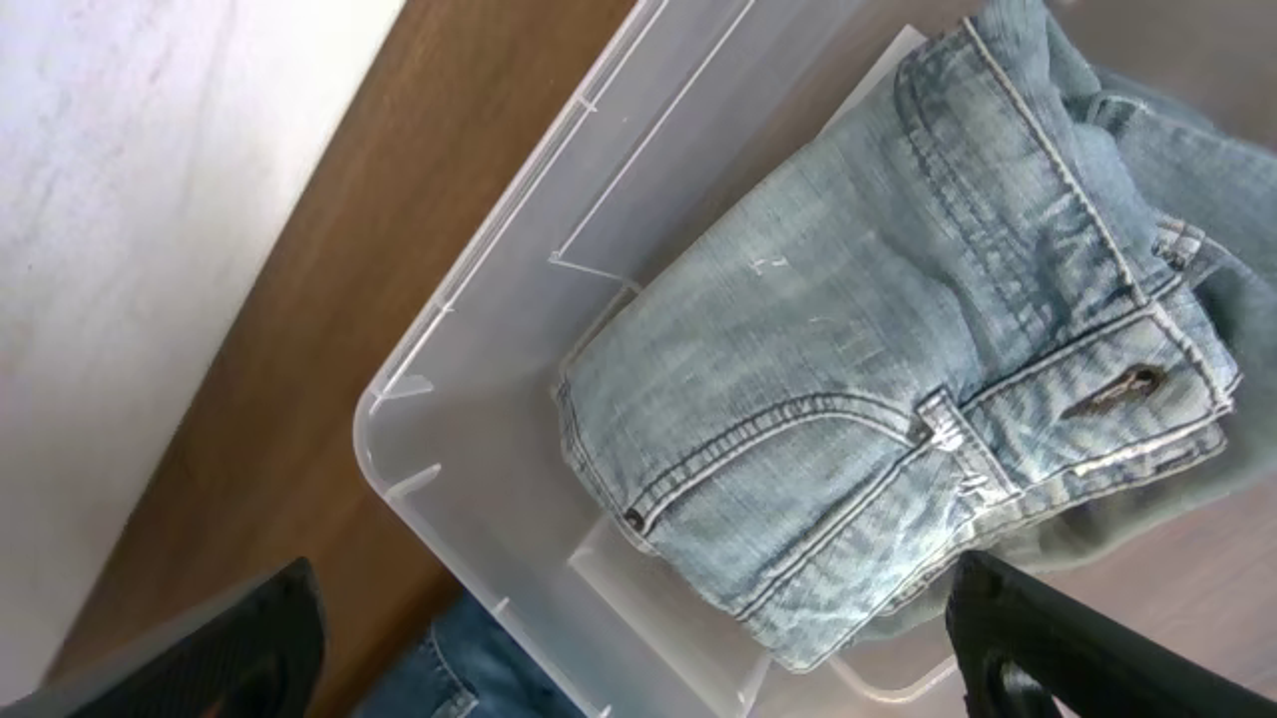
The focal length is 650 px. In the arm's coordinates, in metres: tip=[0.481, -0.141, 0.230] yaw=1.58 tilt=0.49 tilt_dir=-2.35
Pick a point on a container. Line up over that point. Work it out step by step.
Container: pixel (715, 86)
Where the gripper would land: (806, 380)
Error right in the picture ≈ -0.038 m
Error up in the picture ≈ 0.128 m
Picture right, in the arm's axes = (cos(yaw), sin(yaw)) = (cos(1.58), sin(1.58)) = (-0.009, 1.000)
Picture up, in the arm's axes = (-sin(yaw), cos(yaw)) = (-1.000, -0.009)
Move = error right * picture right + error up * picture up = -0.038 * (-0.009, 1.000) + 0.128 * (-1.000, -0.009) = (-0.128, -0.039) m
New position = tip + move = (0.481, -0.141) + (-0.128, -0.039) = (0.353, -0.180) m
Length of the move = sqrt((-0.128)^2 + (-0.039)^2) = 0.134 m
Lined up already (within 0.02 m)? 0.134 >= 0.02, so no
